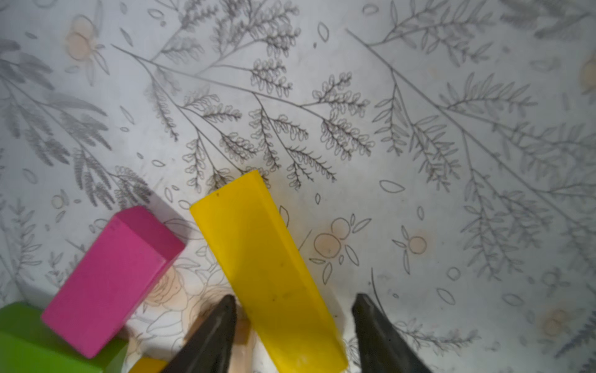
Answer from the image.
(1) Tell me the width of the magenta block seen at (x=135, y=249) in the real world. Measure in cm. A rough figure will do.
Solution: 3
